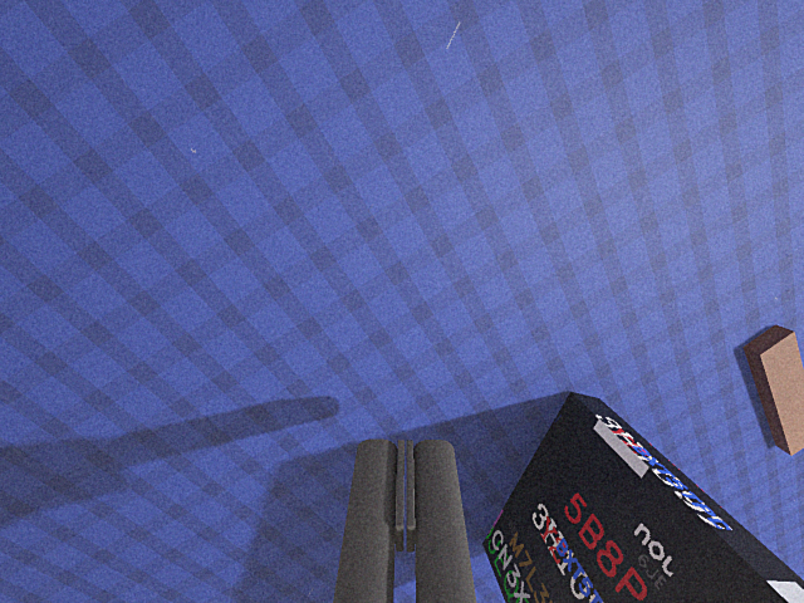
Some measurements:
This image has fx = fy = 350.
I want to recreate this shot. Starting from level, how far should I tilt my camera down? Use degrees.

66 deg

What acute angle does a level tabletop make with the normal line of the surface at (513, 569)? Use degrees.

0 deg

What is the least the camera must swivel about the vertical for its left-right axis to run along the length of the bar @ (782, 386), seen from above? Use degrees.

53 deg

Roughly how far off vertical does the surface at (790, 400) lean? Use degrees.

90 deg

